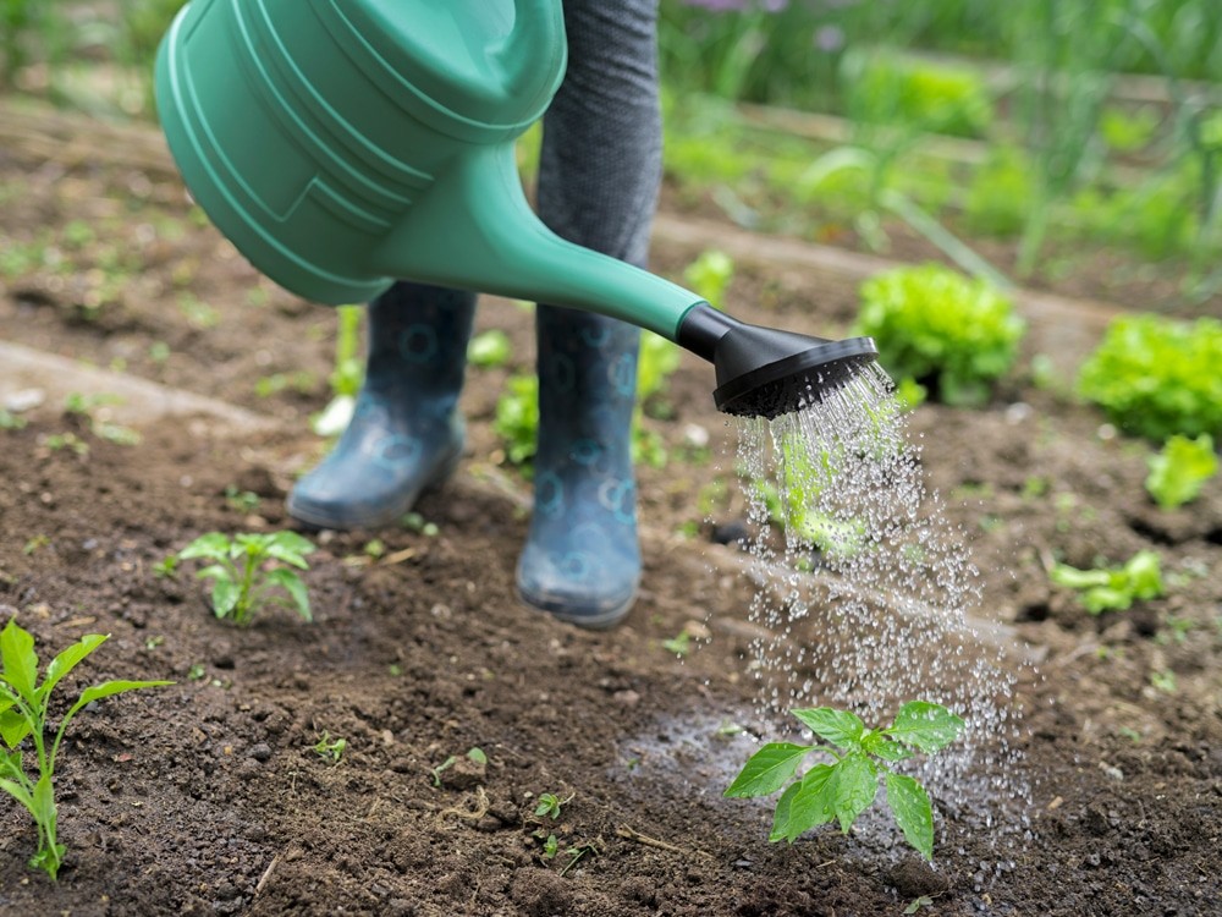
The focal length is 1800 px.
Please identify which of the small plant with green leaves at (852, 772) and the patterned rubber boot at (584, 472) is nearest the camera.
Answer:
small plant with green leaves
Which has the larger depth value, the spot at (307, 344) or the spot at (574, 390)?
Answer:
spot at (307, 344)
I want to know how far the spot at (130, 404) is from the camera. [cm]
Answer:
185
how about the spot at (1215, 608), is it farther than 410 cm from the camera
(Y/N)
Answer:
N
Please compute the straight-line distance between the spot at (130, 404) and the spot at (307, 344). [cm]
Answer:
31
